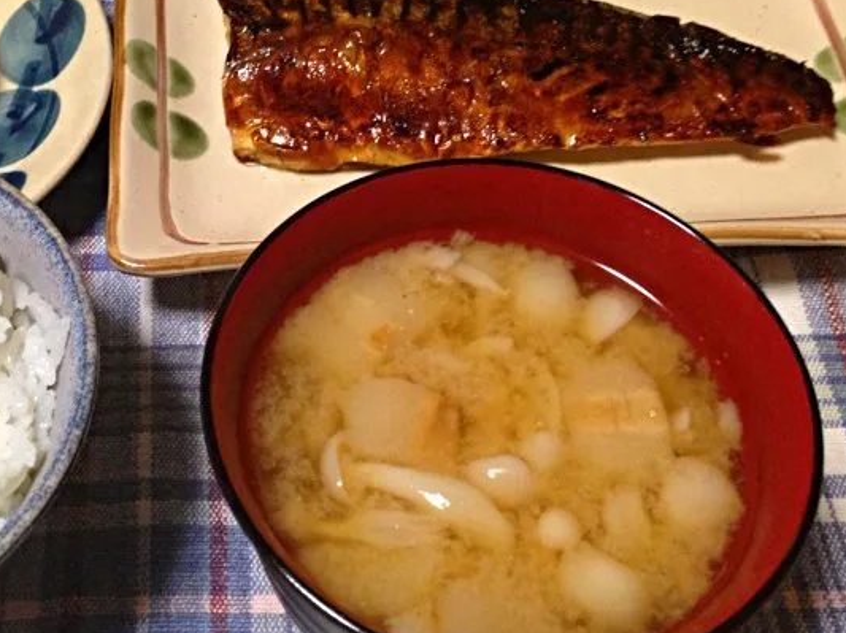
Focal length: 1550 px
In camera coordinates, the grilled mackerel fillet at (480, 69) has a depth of thirty-nine centimetres.
